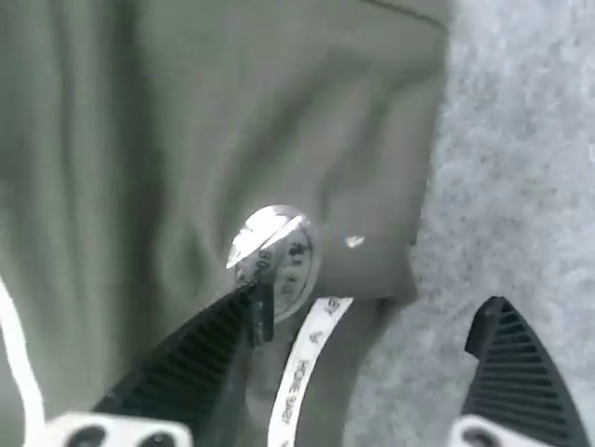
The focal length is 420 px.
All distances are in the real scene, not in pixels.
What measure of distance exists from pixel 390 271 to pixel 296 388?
5.1 cm

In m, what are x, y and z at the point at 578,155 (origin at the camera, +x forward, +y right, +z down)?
(0.135, 0.087, -0.022)

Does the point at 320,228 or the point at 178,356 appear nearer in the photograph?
the point at 178,356

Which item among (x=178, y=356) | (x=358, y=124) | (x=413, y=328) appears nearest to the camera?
(x=178, y=356)

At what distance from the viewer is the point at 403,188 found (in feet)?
0.413

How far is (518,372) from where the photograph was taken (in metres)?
0.091

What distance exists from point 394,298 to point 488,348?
4.3 cm

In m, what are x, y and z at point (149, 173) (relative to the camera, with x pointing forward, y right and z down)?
(0.125, -0.047, -0.015)

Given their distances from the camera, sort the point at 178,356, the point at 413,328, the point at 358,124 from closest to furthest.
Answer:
1. the point at 178,356
2. the point at 358,124
3. the point at 413,328

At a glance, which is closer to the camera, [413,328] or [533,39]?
[533,39]

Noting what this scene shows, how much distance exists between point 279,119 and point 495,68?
6.4 centimetres

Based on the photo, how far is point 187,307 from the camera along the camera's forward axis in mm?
135

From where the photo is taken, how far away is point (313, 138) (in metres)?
0.119

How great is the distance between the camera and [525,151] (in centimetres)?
13.1

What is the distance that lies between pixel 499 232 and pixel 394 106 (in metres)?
0.056

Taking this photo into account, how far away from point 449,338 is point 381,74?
0.304 feet

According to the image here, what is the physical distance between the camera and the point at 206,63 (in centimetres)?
11.4

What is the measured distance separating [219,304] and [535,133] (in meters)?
0.108

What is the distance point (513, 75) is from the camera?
0.124 meters

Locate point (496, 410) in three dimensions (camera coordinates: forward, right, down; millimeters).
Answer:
(82, 37, 36)

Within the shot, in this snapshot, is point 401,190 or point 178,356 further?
point 401,190

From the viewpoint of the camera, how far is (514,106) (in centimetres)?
12.6

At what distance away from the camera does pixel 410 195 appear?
0.128 meters
